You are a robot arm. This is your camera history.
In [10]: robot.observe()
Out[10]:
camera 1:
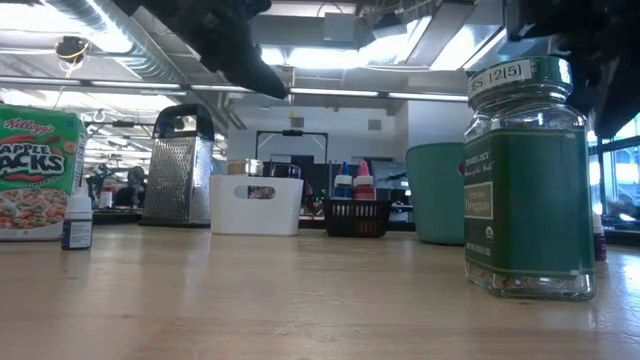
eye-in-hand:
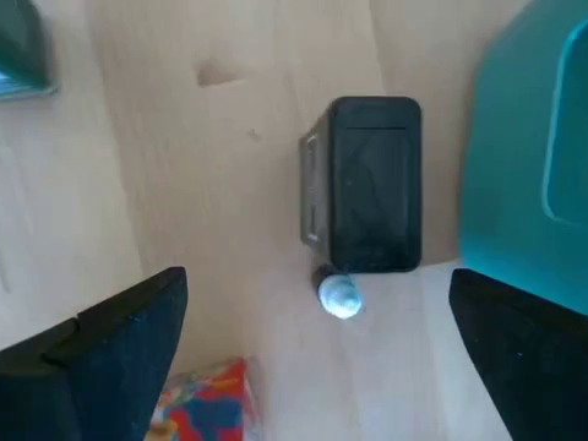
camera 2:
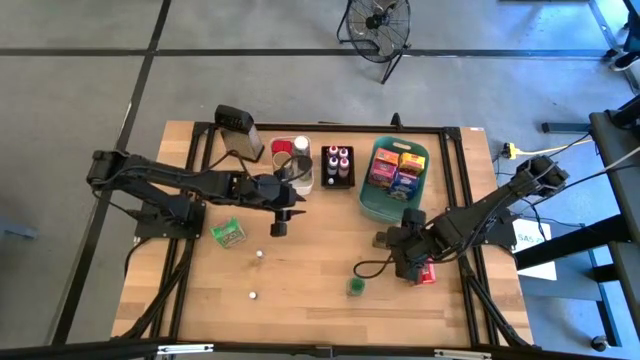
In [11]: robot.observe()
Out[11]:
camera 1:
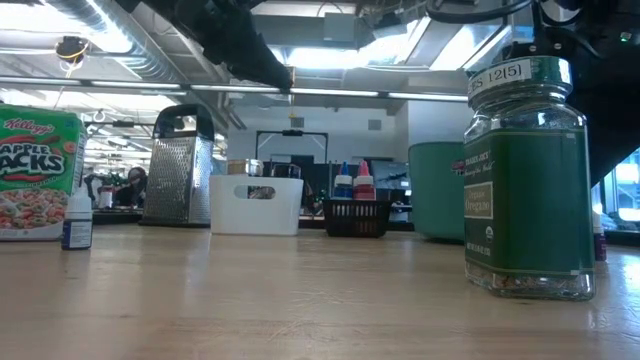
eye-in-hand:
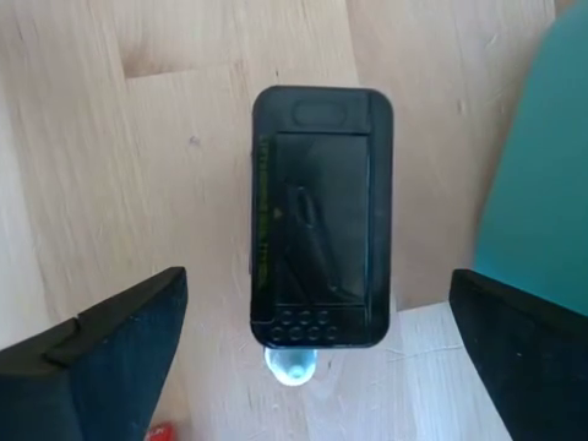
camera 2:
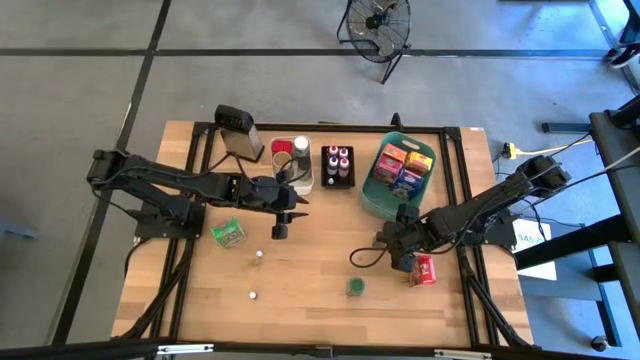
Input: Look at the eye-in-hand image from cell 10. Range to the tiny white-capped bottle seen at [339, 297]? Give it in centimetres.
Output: 17.4 cm
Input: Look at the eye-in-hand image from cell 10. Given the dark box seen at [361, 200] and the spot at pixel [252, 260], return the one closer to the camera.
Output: The dark box seen at [361, 200]
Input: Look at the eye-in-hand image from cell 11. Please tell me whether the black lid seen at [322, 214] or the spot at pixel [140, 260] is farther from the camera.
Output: The spot at pixel [140, 260]
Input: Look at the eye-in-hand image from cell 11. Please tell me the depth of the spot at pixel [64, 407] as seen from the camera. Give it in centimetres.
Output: 5.6 cm
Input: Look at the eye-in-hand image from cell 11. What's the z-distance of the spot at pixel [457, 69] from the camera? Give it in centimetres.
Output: 17.0 cm
